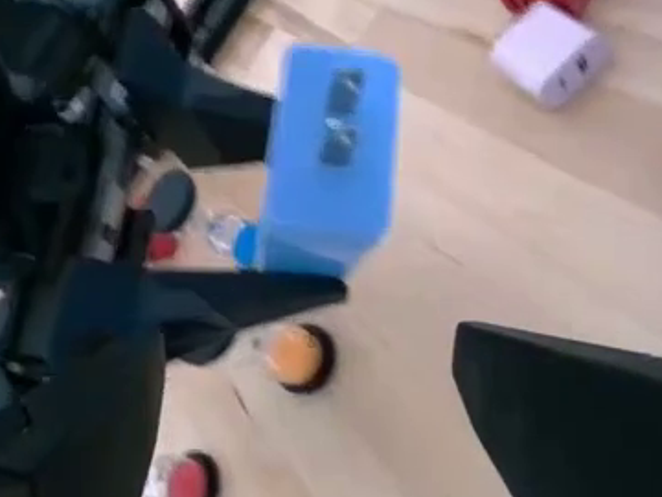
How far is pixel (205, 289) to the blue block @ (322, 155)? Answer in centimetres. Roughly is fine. 5 cm or so.
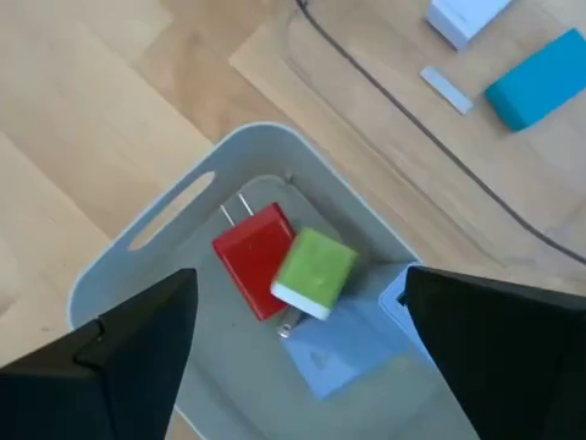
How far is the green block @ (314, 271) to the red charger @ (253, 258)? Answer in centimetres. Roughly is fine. 5 cm or so.
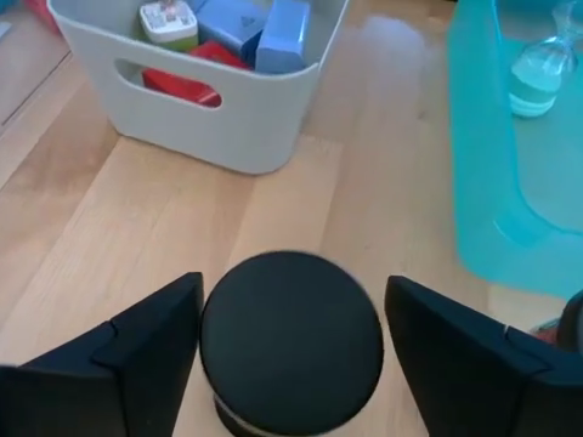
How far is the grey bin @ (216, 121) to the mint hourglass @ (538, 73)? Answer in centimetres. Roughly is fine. 23 cm or so.
